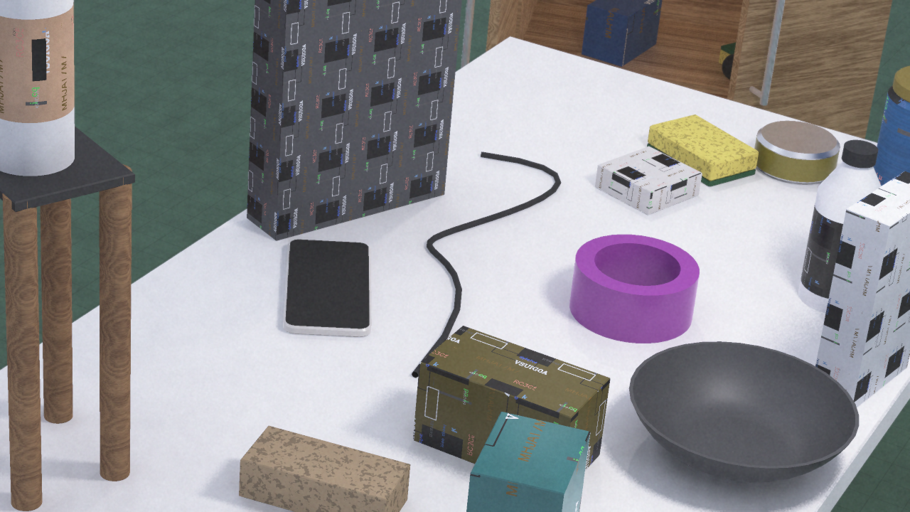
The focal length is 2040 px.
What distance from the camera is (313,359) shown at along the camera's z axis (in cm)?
169.9

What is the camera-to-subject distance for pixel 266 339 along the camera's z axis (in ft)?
5.644

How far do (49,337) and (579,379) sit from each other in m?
0.405

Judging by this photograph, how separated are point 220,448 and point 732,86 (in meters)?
1.435

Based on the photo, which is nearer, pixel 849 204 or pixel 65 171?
pixel 65 171

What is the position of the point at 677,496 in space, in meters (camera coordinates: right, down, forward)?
(0.171, 0.184, 1.570)

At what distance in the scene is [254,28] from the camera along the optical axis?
5.942 ft

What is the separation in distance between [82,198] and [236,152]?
1.181 feet

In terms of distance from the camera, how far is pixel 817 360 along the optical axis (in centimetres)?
169.9

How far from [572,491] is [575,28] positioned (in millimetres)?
1879

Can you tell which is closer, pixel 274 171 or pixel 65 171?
pixel 65 171

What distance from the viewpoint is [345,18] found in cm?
180.6

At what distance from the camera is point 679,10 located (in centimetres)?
323.6

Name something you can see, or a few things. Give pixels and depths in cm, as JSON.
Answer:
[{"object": "sponge", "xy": [704, 148], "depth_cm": 205.7}, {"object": "box", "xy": [648, 180], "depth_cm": 198.6}]

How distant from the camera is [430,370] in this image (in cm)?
156.9

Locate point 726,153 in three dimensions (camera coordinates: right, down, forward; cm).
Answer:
(27.2, -10.3, 205.2)

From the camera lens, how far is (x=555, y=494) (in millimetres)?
1343

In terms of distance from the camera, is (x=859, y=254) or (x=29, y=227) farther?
(x=859, y=254)
